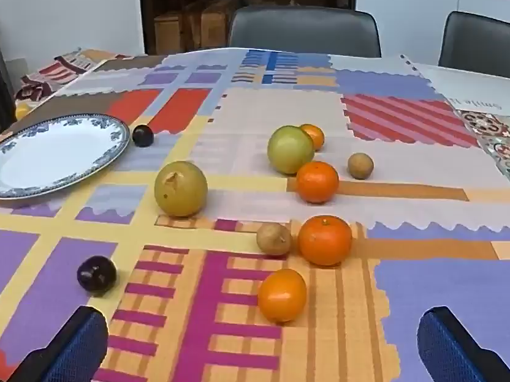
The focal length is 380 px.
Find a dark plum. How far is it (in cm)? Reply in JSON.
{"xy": [95, 275], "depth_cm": 25.0}
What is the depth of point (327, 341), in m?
0.231
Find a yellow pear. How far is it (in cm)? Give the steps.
Position in the image: (181, 190)
Opposite edges: (180, 160), (180, 218)
Size in pixels = 218 - 160 = 58 px
Physical size ≈ 5.0 cm
Distance = focal length · physical size / size in pixels = 380 · 5.0 / 58 = 32.8 cm
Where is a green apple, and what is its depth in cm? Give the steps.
Position in the image: (291, 149)
Opposite edges: (271, 166), (305, 132)
Size in pixels = √((305 - 271)² + (166 - 132)²) = 48 px
Physical size ≈ 4.8 cm
Distance = focal length · physical size / size in pixels = 380 · 4.8 / 48 = 38.0 cm
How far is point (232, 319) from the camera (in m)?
0.247
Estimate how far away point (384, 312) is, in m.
0.248
